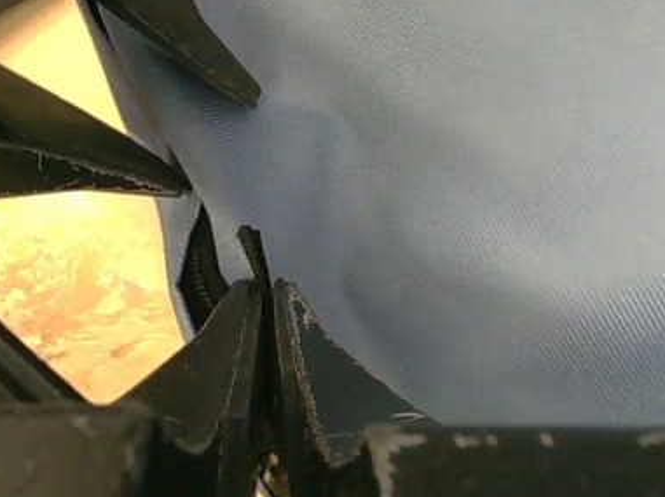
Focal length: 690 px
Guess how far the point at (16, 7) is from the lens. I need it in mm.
294
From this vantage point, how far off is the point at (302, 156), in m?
0.186
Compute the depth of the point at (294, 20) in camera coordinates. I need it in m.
0.183
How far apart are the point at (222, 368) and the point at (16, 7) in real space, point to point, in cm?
26.7
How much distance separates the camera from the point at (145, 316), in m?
0.291
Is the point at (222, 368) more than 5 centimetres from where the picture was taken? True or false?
true
